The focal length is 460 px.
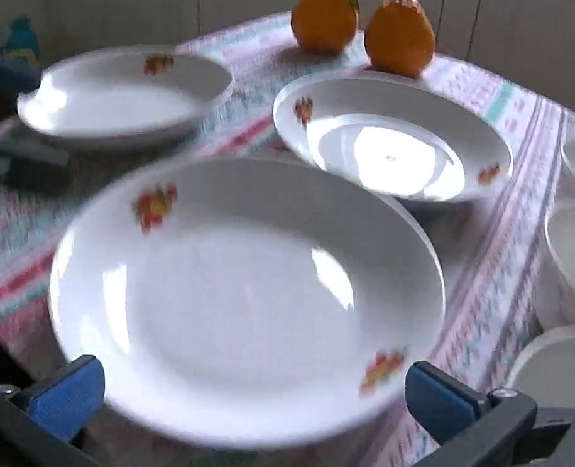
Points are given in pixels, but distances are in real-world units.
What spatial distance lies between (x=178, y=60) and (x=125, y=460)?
14.05 inches

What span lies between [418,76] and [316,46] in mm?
123

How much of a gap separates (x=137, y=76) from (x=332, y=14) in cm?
23.3

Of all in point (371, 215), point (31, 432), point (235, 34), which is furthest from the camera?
point (235, 34)

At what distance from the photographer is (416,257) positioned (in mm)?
225

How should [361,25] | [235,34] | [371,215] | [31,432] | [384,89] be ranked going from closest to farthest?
[31,432] → [371,215] → [384,89] → [235,34] → [361,25]

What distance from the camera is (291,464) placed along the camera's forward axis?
0.168 metres

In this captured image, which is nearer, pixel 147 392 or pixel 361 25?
pixel 147 392

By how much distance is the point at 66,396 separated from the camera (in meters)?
0.096

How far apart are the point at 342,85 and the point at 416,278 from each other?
226 mm

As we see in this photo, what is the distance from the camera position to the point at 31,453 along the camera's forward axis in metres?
0.061

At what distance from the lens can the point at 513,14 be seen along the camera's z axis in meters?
0.909

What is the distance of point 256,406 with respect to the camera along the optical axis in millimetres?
180

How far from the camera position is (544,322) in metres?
0.217

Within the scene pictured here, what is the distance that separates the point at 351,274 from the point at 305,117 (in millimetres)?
166

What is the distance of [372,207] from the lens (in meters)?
0.251

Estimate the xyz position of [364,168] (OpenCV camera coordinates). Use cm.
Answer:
(5.6, -4.8, 33.6)

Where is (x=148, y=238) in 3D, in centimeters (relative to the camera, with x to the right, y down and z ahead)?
(-7.5, 0.2, 24.6)

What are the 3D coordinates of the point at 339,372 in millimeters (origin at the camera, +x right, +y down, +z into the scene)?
(23, 61, 198)

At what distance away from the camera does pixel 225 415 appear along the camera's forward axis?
0.171m

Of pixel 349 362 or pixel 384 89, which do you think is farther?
pixel 384 89

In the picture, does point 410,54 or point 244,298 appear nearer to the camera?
point 244,298

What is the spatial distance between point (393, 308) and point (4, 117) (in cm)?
116.4
